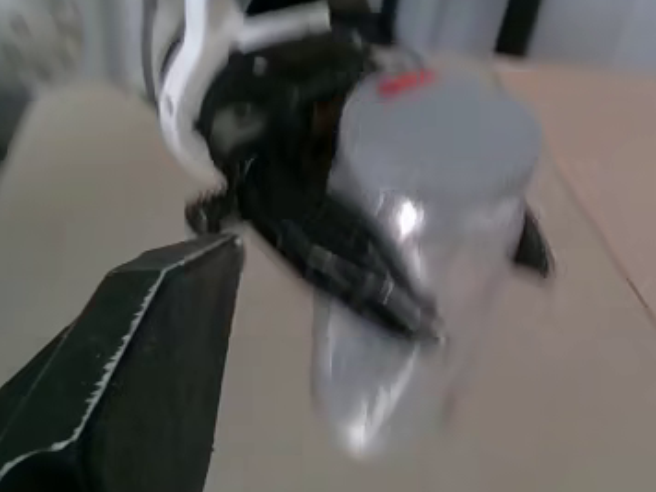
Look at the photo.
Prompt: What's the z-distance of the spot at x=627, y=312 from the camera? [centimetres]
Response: 44.5 centimetres

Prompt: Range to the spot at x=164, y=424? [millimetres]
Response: 77 millimetres

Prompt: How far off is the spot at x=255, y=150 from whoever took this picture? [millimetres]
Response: 199 millimetres

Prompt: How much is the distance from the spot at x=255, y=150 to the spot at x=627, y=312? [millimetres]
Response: 329 millimetres

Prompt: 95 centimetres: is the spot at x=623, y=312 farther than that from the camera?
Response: No

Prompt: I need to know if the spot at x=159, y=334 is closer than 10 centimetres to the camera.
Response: Yes

